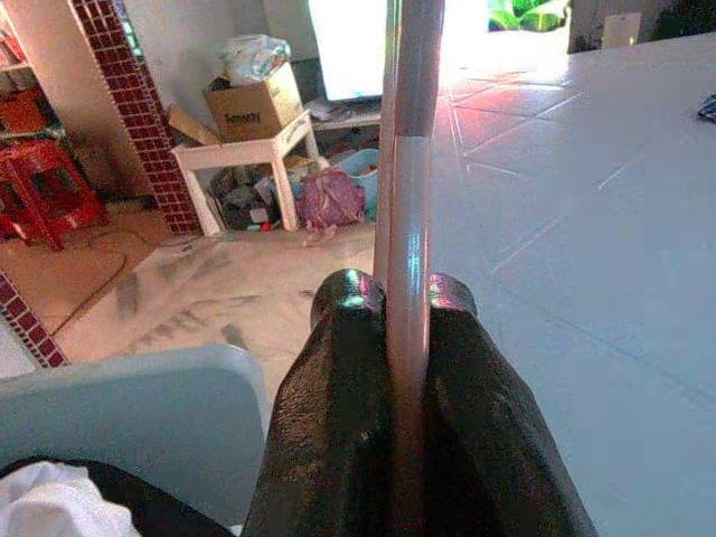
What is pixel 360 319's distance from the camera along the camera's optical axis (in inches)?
2.84

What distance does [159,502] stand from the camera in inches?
13.79

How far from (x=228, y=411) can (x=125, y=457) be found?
0.096 m

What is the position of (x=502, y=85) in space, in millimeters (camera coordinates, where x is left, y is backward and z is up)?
(-171, -555, 222)

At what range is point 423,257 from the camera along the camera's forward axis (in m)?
0.073

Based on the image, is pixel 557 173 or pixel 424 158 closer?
pixel 424 158

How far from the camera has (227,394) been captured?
13.33 inches

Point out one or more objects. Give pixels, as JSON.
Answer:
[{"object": "cardboard box", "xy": [251, 106]}, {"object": "white low table", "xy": [242, 157]}]

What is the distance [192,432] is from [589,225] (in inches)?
12.32

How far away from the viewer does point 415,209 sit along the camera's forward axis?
0.074 m

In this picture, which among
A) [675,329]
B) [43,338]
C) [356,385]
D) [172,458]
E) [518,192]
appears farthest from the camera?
[43,338]

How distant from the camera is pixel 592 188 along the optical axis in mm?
287

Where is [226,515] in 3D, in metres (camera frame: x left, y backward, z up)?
(0.119, -0.393, -0.218)

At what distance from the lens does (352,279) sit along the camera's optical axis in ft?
0.277

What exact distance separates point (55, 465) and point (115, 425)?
52mm

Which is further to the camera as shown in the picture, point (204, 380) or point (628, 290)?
point (204, 380)

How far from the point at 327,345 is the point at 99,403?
341mm

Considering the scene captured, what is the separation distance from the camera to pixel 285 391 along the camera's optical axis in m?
0.064
